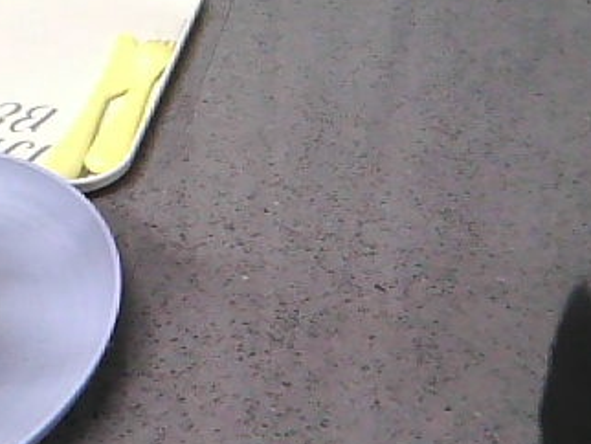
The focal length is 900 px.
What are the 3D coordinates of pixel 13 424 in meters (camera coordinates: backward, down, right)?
(-0.366, 0.082, -0.114)

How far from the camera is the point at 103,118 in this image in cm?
53.9

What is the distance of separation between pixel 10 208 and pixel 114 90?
132 mm

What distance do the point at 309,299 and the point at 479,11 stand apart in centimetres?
33.6

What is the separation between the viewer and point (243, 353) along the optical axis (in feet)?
1.37

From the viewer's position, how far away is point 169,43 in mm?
604

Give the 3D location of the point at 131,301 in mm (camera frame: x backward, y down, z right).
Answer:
(-437, 39, -80)

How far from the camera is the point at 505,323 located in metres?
0.44

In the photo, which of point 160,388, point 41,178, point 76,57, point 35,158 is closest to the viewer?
point 160,388

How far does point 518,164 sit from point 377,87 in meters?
0.11

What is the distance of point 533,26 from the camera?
66.9 cm

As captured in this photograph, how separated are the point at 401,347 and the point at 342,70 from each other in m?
0.24

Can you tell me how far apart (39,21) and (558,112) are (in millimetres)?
360

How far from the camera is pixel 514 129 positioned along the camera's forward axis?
569 millimetres

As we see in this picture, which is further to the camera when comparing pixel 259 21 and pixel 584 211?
pixel 259 21

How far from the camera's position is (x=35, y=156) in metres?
0.51

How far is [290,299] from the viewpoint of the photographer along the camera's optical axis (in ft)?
1.46

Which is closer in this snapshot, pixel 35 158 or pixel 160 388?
pixel 160 388

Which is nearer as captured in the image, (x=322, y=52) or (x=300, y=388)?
(x=300, y=388)

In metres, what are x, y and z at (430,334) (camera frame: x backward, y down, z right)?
(-0.435, 0.052, 0.063)

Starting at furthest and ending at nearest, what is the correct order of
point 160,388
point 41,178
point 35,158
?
1. point 35,158
2. point 41,178
3. point 160,388

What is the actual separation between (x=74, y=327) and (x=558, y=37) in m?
0.42

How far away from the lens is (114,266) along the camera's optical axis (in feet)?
1.34
